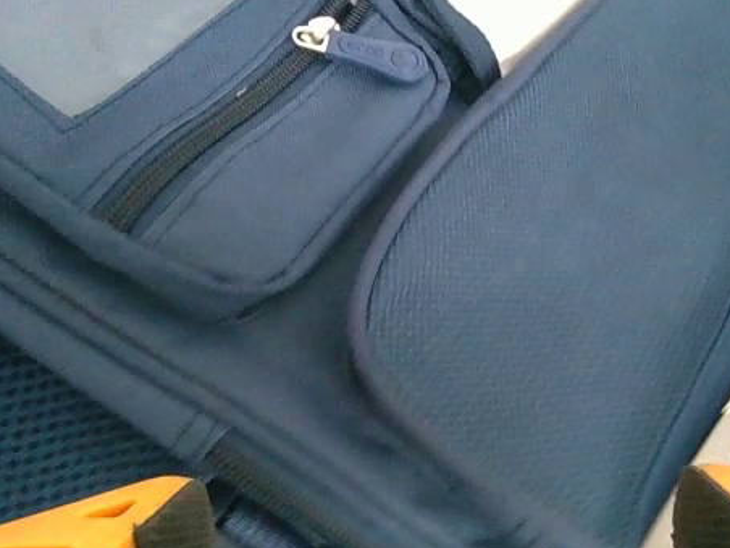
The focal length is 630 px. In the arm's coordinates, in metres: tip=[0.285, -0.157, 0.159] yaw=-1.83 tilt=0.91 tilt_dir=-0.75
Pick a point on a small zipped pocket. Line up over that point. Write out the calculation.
Small zipped pocket: pixel (276, 159)
Going straight down, the gripper lands at: (265, 485)
Gap right in the image ≈ -0.007 m
Gap up in the image ≈ 0.088 m
Image right, in the arm's axes = (cos(yaw), sin(yaw)) = (cos(-1.83), sin(-1.83)) = (-0.256, -0.967)
Image up, in the arm's axes = (-sin(yaw), cos(yaw)) = (0.967, -0.256)
Move = gap right * image right + gap up * image up = -0.007 * (-0.256, -0.967) + 0.088 * (0.967, -0.256) = (0.087, -0.016) m
Target = tip + move = (0.285, -0.157) + (0.087, -0.016) = (0.372, -0.173) m
Length of the move = sqrt(0.087^2 + (-0.016)^2) = 0.088 m
Lined up to begin with (within 0.02 m)? 0.088 >= 0.02, so no
